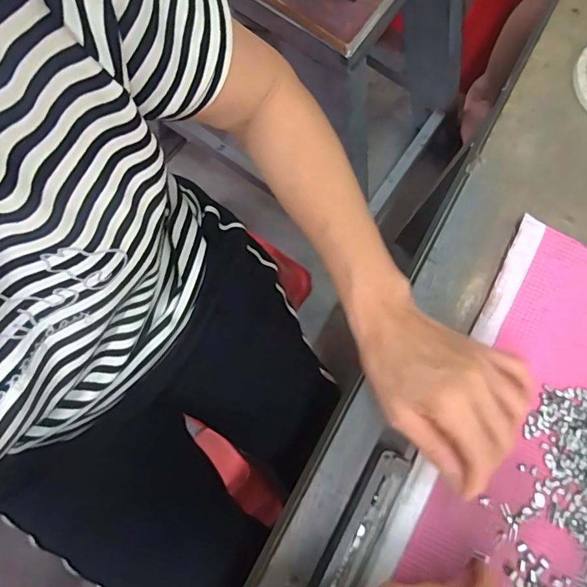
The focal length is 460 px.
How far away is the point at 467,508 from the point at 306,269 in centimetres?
76.3

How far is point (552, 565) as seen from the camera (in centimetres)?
34.6

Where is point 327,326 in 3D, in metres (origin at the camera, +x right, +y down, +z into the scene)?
(0.085, 0.069, 1.096)

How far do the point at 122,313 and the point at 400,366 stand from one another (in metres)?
0.208

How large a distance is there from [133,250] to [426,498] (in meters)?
0.269

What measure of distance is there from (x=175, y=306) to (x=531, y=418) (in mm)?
324

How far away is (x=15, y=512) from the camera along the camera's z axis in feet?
1.698

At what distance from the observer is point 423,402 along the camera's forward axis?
0.301 meters

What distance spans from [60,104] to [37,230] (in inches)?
2.46

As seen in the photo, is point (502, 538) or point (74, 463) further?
point (74, 463)

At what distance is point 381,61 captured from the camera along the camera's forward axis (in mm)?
957

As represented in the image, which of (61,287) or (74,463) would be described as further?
(74,463)

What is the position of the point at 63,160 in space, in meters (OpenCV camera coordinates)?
(-0.110, -0.067, 0.231)

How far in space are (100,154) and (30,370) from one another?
144 mm

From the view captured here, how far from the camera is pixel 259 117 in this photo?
337mm

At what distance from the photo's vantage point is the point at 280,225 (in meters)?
1.059

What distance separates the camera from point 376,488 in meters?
0.343

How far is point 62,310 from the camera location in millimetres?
299

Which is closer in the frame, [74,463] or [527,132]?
[527,132]

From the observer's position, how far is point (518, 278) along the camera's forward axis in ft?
1.192

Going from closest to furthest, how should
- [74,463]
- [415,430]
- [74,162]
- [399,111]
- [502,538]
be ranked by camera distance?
1. [74,162]
2. [415,430]
3. [502,538]
4. [74,463]
5. [399,111]

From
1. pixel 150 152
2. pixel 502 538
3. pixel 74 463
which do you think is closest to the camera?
pixel 150 152

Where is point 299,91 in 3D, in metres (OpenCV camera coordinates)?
(0.005, -0.162, 0.350)
